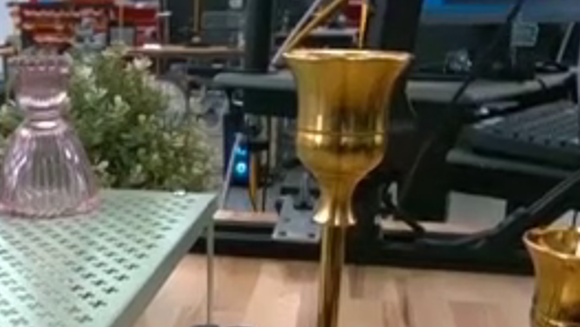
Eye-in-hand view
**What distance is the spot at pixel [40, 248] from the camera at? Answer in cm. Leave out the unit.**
35.5

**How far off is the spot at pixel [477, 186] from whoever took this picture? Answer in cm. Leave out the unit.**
91.1

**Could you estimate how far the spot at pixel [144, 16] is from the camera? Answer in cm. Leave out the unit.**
427.9

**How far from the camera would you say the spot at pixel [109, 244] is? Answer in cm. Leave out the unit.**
37.1

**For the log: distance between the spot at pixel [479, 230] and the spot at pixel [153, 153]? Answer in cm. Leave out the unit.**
39.0

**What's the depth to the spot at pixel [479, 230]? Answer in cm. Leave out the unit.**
81.1

